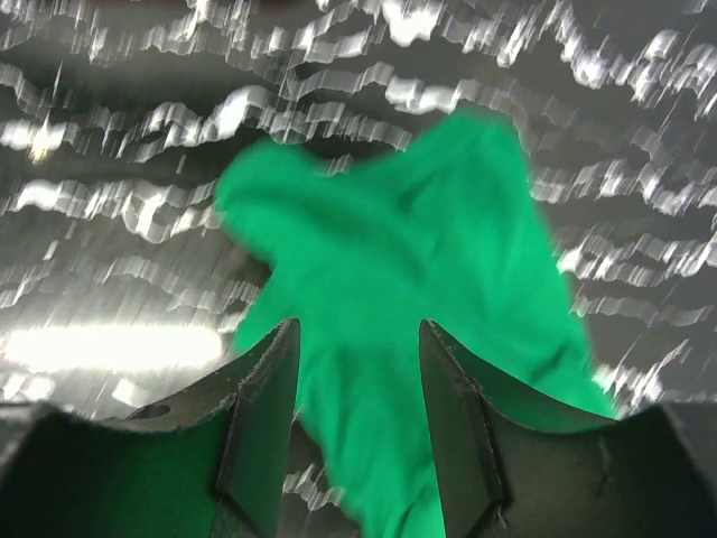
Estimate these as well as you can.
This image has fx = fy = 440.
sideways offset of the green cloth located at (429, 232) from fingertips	0.045 metres to the right
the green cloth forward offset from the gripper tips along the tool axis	0.120 metres
